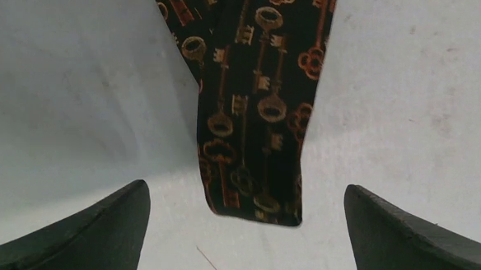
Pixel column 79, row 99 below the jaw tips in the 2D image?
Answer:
no
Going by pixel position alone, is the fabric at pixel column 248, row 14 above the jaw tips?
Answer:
yes
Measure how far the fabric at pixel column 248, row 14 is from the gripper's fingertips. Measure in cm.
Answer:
7.2
